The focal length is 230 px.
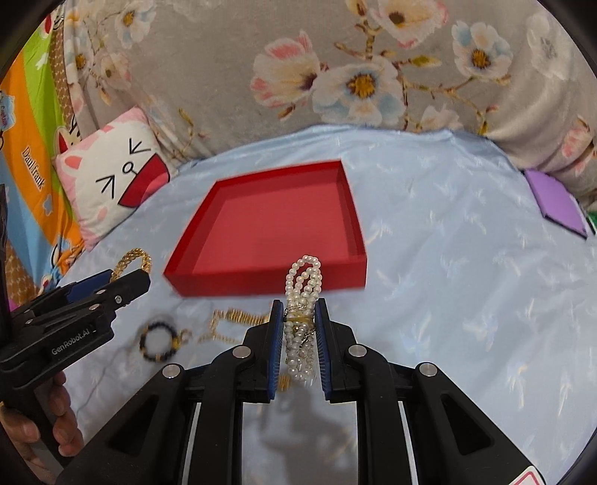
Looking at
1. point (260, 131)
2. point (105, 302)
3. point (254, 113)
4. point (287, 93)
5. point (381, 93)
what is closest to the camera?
point (105, 302)

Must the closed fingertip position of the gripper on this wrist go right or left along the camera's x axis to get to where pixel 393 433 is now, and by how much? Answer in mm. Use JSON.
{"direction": "right", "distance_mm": 21}

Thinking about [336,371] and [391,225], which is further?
[391,225]

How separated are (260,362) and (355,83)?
1.817ft

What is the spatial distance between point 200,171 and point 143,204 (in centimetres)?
19.4

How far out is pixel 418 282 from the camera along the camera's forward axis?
237 mm

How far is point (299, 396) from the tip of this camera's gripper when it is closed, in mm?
105

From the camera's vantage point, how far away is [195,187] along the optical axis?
51.4 cm

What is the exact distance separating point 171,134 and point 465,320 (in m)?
0.821

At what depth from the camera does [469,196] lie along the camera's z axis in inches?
12.76

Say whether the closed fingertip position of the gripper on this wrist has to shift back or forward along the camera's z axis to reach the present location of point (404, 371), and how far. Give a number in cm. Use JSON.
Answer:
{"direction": "back", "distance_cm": 6.3}

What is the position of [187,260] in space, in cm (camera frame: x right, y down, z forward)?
(-16.3, 1.4, 30.6)

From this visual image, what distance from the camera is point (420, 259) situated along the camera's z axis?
0.849 feet

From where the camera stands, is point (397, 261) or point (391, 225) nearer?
point (397, 261)

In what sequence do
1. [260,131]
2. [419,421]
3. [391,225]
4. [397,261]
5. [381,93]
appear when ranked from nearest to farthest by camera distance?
[419,421]
[397,261]
[391,225]
[381,93]
[260,131]

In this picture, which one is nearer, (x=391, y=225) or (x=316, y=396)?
(x=316, y=396)

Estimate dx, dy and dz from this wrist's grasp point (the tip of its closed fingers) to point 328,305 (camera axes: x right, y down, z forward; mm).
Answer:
(29, 22, 113)

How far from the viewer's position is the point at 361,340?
0.678 ft

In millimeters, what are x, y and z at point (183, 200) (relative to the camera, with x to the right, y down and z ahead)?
(-279, -122, 494)

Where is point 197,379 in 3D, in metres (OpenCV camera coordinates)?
(-0.034, 0.043, 0.064)

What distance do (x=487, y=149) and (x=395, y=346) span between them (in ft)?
1.767

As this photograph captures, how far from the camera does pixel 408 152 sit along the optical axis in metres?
0.414

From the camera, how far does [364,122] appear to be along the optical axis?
499 mm

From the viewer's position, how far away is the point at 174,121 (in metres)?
0.534

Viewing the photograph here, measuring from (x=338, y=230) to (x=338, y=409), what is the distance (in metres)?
0.230

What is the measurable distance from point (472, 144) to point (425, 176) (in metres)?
0.241

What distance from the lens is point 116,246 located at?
16.84 inches
